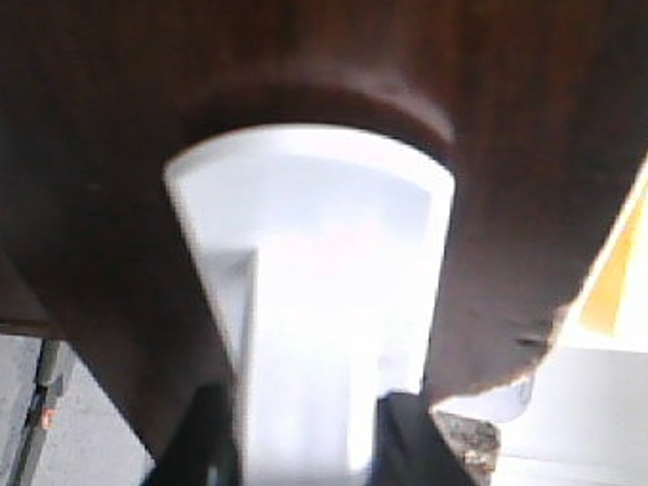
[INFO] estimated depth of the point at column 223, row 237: 0.095 metres
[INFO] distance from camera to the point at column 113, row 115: 0.093 metres
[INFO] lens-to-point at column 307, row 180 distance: 0.088 metres
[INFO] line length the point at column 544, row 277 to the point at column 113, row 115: 0.054 metres
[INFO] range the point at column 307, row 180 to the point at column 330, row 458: 0.027 metres
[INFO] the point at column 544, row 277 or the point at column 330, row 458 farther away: the point at column 544, row 277
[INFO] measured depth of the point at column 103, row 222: 0.114 metres
